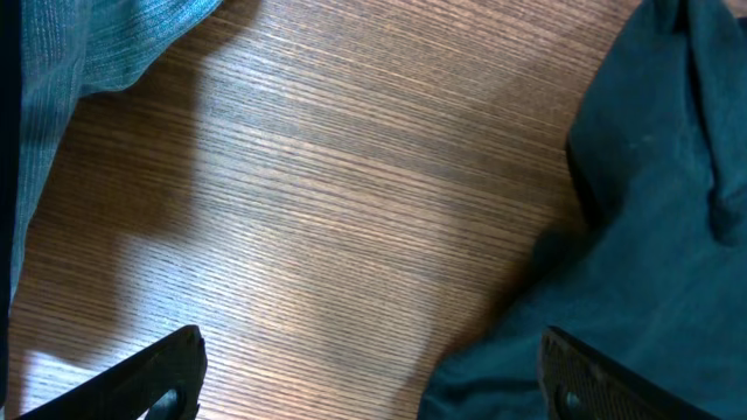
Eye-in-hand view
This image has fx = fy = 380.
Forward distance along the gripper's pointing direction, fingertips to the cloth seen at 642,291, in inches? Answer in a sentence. The forward distance from the fingertips along the approach axis to the cloth seen at 642,291 is 2.5in.
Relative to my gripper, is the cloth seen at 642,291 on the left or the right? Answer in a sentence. From the hand's current position, the cloth seen at 642,291 is to the right.
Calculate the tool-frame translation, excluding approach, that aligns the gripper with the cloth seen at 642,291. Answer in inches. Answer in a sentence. In the tool frame, pointing the fingers straight at the cloth seen at 642,291 calls for a shift of 4.7in right and 1.3in down.
